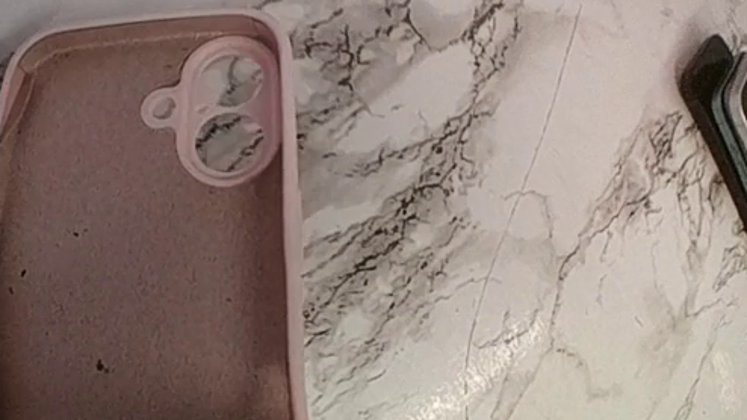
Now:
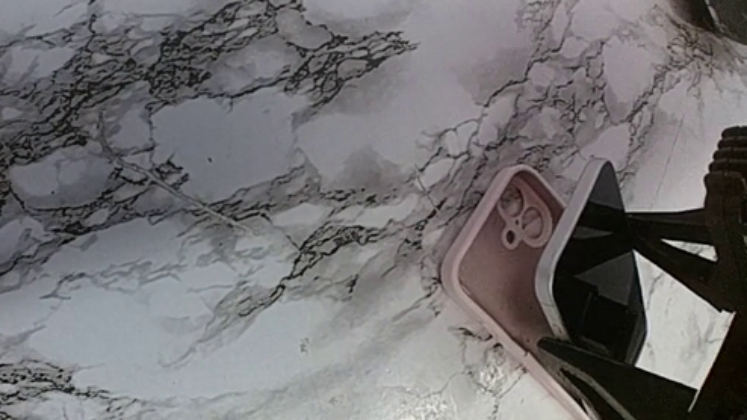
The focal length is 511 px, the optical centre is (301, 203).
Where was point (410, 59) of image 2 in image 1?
hidden
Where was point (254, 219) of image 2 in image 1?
out of view
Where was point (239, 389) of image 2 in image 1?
out of view
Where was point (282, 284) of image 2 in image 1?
out of view
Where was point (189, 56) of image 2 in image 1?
out of view
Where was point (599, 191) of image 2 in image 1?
moved
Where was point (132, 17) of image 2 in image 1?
out of view
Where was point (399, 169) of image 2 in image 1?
hidden
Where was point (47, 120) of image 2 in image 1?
out of view
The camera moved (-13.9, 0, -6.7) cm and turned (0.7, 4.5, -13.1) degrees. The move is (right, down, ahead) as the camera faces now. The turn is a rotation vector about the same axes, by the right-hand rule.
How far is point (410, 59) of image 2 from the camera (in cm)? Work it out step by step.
Same point in image 1: hidden, so can't triangulate
Depth by eye: about 22.8 cm
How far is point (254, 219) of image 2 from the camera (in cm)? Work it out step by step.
Same point in image 1: out of view, so can't triangulate
Depth by eye: about 19.9 cm
